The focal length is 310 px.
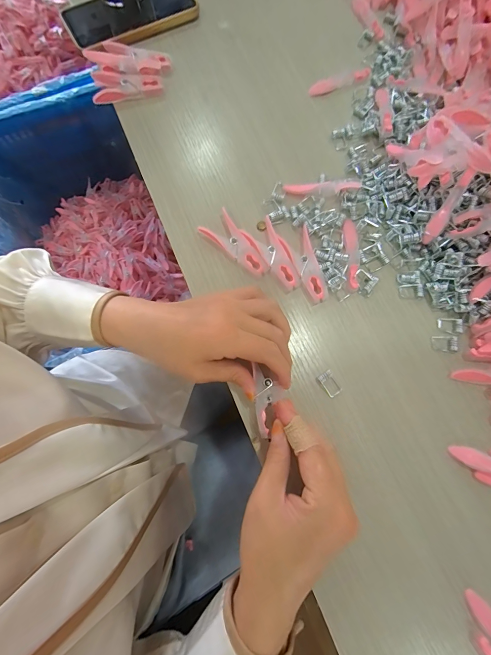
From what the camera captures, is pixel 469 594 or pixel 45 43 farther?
pixel 45 43

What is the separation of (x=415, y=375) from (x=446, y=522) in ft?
0.405

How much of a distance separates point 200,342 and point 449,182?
274mm

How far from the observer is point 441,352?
0.965 ft

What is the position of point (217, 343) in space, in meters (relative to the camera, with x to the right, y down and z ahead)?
(-0.021, 0.012, 0.235)

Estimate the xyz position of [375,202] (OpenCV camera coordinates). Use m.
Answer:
(0.137, -0.132, 0.325)

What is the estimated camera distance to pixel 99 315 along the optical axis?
0.260m

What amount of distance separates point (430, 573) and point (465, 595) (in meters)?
0.031

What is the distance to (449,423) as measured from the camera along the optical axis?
278mm

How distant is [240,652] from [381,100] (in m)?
0.517

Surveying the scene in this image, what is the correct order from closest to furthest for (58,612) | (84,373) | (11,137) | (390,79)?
(58,612)
(390,79)
(84,373)
(11,137)

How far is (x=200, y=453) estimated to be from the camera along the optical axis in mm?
453

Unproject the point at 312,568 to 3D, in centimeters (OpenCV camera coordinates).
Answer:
(4.2, 15.3, 19.5)

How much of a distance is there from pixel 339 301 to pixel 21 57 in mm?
1057

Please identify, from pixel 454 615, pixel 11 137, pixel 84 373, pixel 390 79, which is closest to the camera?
pixel 454 615

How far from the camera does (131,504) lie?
0.249m

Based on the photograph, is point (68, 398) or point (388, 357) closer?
point (68, 398)

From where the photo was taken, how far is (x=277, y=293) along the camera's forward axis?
0.994 ft

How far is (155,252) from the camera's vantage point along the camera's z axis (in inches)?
31.86

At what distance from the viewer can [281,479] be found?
218 mm

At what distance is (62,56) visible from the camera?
0.824 metres

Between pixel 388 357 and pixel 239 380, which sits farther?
pixel 388 357

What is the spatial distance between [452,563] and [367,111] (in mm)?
453
